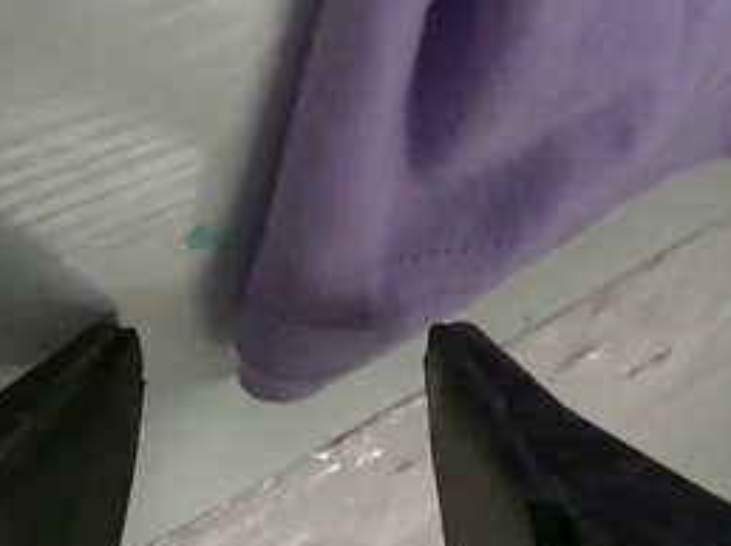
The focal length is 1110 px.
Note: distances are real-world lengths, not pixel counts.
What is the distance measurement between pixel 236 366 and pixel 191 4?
2.75 inches

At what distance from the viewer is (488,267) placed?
0.178 metres

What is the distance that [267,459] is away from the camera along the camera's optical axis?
19.9 cm

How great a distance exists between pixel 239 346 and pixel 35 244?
45 mm

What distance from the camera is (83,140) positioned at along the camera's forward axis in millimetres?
119

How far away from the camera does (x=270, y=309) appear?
15.6 centimetres

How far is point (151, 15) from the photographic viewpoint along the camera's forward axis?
11.3 centimetres

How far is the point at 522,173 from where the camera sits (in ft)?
0.556

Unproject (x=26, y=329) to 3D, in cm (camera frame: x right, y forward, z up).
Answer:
(-4.3, 13.5, -0.7)

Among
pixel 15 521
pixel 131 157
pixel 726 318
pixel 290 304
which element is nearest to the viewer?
pixel 15 521

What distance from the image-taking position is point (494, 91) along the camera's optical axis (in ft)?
0.471

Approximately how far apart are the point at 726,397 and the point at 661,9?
0.230 meters

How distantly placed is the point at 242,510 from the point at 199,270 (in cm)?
7.3

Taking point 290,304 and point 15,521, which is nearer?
point 15,521

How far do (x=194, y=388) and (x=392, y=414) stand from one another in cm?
6.1

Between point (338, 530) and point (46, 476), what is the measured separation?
0.489 ft

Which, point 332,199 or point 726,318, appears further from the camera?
point 726,318

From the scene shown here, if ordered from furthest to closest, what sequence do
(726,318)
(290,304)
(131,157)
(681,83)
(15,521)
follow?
(726,318) > (681,83) > (290,304) > (131,157) > (15,521)

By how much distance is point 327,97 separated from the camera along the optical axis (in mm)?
133

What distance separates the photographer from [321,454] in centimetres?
21.2

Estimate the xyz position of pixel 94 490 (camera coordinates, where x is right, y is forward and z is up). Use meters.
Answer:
(-0.031, 0.122, -0.024)

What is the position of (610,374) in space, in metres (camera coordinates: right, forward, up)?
(0.062, 0.286, -0.026)
